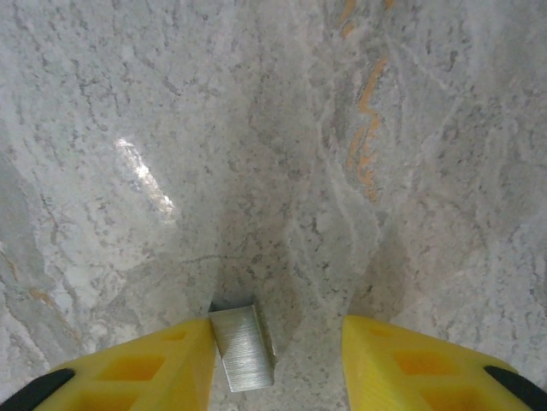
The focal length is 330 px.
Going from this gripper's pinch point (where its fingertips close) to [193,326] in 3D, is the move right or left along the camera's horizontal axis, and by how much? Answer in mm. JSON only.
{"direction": "left", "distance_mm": 21}

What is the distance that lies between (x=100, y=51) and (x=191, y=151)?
3.0 cm

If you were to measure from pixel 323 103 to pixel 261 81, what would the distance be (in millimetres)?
15

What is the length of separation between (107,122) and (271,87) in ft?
0.13

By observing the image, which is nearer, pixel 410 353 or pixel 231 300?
pixel 410 353

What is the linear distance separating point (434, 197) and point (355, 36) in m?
0.04

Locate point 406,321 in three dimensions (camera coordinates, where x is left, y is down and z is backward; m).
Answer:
(-0.037, 0.032, -0.093)

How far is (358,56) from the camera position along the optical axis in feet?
0.25

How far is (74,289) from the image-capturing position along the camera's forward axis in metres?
0.09

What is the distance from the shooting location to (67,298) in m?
0.09

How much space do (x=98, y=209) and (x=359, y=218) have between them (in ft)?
0.22

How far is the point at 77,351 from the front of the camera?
9.8 cm

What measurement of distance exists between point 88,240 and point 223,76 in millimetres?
56

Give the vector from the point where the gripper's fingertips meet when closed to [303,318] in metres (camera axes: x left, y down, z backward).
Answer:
(-0.007, -0.004, 0.000)

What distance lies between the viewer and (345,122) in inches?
3.12

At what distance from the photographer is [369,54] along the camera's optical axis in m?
0.07

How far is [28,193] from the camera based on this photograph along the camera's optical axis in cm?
8.6

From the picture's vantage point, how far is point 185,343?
0.07m

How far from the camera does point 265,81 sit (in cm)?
7.7

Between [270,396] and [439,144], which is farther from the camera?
[270,396]

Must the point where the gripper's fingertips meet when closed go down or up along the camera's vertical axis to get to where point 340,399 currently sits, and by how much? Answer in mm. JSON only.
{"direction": "down", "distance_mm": 23}

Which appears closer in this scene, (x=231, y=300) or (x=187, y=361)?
(x=187, y=361)

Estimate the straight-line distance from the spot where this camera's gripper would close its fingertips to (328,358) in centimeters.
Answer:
1.7

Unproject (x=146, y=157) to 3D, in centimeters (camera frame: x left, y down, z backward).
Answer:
(3.2, -1.2, -8.3)

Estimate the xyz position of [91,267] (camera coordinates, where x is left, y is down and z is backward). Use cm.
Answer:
(5.0, 1.7, -9.1)
